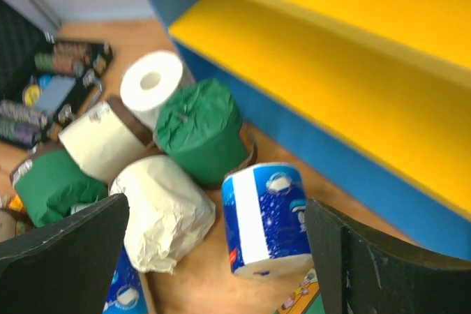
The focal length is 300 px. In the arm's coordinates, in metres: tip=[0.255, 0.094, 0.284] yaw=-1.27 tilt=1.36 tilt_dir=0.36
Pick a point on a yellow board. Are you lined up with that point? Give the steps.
Yellow board: pixel (436, 132)
Spot straight below the gripper: (272, 259)
Gap right in the picture ~ 0.162 m
Gap up in the picture ~ 0.096 m
Picture right, in the arm's axes = (cos(yaw), sin(yaw)) = (cos(-1.27), sin(-1.27)) = (0.296, -0.955)
Picture up, in the arm's axes = (-sin(yaw), cos(yaw)) = (0.955, 0.296)
Move = gap right * picture right + gap up * picture up = 0.162 * (0.296, -0.955) + 0.096 * (0.955, 0.296) = (0.140, -0.126) m
Target = tip + move = (0.255, 0.094) + (0.140, -0.126) = (0.395, -0.032) m
Distance to move = sqrt(0.140**2 + (-0.126)**2) = 0.188 m
Lined up (within 0.02 m)? 0.188 >= 0.02, so no
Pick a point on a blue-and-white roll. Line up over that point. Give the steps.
Blue-and-white roll: pixel (264, 197)
Spot straight below the gripper: (272, 259)
Gap right in the picture ~ -0.004 m
Gap up in the picture ~ 0.066 m
Picture right, in the arm's axes = (cos(yaw), sin(yaw)) = (cos(-1.27), sin(-1.27)) = (0.296, -0.955)
Picture up, in the arm's axes = (-sin(yaw), cos(yaw)) = (0.955, 0.296)
Move = gap right * picture right + gap up * picture up = -0.004 * (0.296, -0.955) + 0.066 * (0.955, 0.296) = (0.062, 0.023) m
Target = tip + move = (0.255, 0.094) + (0.062, 0.023) = (0.317, 0.117) m
Distance to move = sqrt(0.062**2 + 0.023**2) = 0.066 m
Lined up already (within 0.02 m)? 0.066 >= 0.02, so no
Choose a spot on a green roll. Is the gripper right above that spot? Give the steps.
Green roll: pixel (198, 136)
Spot straight below the gripper: (272, 259)
Gap right in the picture ~ -0.079 m
Gap up in the picture ~ 0.150 m
Picture right, in the arm's axes = (cos(yaw), sin(yaw)) = (cos(-1.27), sin(-1.27)) = (0.296, -0.955)
Picture up, in the arm's axes = (-sin(yaw), cos(yaw)) = (0.955, 0.296)
Move = gap right * picture right + gap up * picture up = -0.079 * (0.296, -0.955) + 0.150 * (0.955, 0.296) = (0.120, 0.120) m
Target = tip + move = (0.255, 0.094) + (0.120, 0.120) = (0.375, 0.214) m
Distance to move = sqrt(0.120**2 + 0.120**2) = 0.170 m
Lined up (within 0.02 m)? 0.170 >= 0.02, so no
